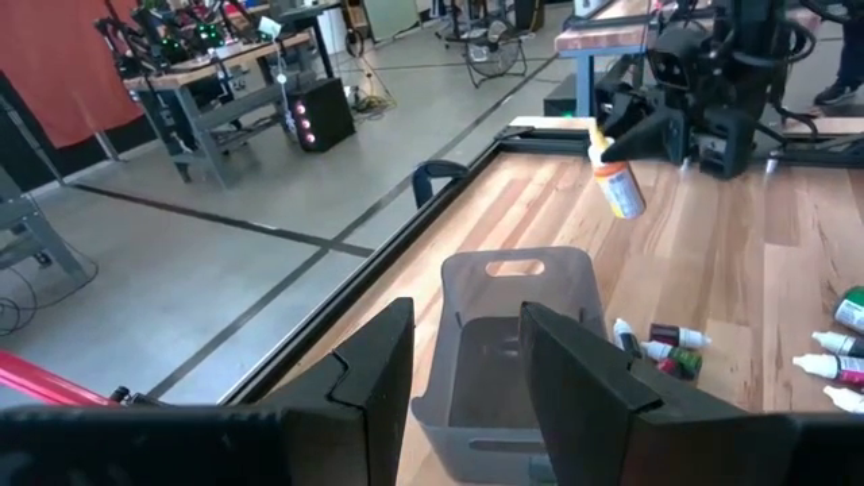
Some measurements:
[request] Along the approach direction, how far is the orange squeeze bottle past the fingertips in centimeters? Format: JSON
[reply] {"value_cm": 33.2}
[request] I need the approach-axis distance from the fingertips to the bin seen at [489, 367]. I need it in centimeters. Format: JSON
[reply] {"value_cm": 25.2}
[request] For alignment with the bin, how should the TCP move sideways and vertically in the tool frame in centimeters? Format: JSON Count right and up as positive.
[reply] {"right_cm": 4.0, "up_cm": -19.3}
